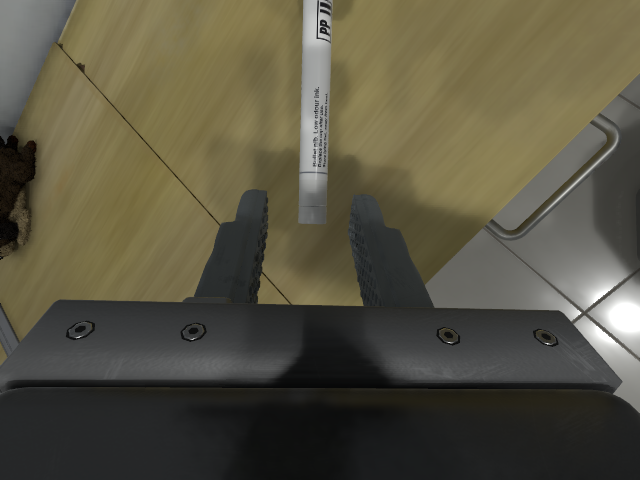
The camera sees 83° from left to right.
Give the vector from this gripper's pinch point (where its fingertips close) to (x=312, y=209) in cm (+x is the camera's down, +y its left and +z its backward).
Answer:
(-0.2, -0.1, -1.7)

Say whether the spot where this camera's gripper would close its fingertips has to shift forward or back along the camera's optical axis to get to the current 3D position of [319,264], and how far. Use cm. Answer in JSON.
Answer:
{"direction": "forward", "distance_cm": 13.3}

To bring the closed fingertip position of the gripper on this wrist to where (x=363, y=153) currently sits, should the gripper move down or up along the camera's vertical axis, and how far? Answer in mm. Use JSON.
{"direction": "up", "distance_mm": 54}

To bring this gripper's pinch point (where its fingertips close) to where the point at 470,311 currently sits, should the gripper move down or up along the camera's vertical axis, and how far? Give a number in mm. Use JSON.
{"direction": "down", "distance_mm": 29}

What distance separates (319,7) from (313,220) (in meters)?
0.101

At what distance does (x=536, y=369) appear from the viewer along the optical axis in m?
0.068

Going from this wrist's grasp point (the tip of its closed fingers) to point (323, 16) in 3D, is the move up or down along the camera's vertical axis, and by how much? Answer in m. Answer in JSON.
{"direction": "up", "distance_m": 0.094}

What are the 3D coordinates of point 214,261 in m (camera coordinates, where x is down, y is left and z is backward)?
(0.007, 0.032, -0.110)

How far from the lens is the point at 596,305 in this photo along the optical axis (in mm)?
840

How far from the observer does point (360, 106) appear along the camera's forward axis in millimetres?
278

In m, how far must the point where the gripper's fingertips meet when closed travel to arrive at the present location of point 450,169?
0.137

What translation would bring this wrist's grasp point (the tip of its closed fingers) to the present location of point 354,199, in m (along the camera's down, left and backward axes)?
(-0.005, -0.020, 0.008)

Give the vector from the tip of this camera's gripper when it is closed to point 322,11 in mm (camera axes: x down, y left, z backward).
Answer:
(-97, -6, -10)

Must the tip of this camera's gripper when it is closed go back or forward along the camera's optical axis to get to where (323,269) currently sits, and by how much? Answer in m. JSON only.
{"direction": "forward", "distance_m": 0.132}

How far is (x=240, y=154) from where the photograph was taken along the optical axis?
12.73 inches

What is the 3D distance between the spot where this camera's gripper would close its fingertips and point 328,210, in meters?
0.129

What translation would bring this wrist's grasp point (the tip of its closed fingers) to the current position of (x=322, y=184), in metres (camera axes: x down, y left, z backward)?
(-0.015, -0.006, -0.018)

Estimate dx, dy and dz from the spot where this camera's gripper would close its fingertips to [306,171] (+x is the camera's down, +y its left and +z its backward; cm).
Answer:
(-2.1, 0.2, -1.6)
